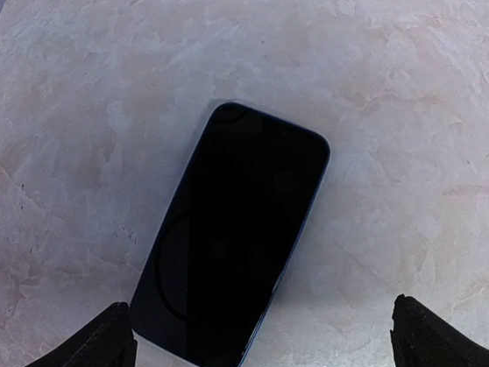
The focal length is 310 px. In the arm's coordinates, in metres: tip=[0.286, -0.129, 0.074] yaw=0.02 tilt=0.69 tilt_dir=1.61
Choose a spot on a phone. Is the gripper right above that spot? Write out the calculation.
Phone: pixel (233, 223)
Going straight down, the gripper lands at: (263, 291)
Error right in the picture ≈ -0.014 m
Error up in the picture ≈ 0.036 m
Picture right, in the arm's axes = (cos(yaw), sin(yaw)) = (cos(0.02), sin(0.02)) = (1.000, 0.020)
Picture up, in the arm's axes = (-sin(yaw), cos(yaw)) = (-0.020, 1.000)
Move = error right × picture right + error up × picture up = -0.014 × (1.000, 0.020) + 0.036 × (-0.020, 1.000) = (-0.015, 0.036) m
New position = tip + move = (0.286, -0.129) + (-0.015, 0.036) = (0.271, -0.093) m
Length of the move = √((-0.015)² + 0.036²) = 0.039 m
Lined up (within 0.02 m)? 0.039 ≥ 0.02, so no
